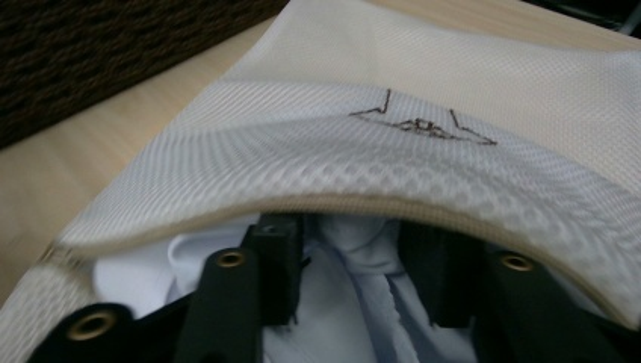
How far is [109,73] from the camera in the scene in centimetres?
24.3

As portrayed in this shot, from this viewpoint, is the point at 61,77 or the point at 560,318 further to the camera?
the point at 61,77

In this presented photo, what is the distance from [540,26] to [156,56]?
1.097 feet

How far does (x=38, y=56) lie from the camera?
209mm

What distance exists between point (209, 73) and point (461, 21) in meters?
0.23

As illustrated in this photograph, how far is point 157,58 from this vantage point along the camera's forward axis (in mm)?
262

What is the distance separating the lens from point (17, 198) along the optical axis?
0.668 feet

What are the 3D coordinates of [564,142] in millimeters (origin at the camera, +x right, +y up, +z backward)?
(161, 26, -213)

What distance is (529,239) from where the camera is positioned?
0.07 m

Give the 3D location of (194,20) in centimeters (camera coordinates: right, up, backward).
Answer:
(-10.1, 13.2, -26.5)

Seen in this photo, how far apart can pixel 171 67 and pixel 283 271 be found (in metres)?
0.26

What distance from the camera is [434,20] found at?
30.5 centimetres

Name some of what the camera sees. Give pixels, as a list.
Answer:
- white garment (356, 318)

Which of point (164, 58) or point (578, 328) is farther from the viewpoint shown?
point (164, 58)

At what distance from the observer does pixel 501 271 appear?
0.217 ft

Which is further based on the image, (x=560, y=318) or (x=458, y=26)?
(x=458, y=26)

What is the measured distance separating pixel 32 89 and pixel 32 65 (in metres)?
0.02

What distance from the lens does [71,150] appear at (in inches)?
8.89
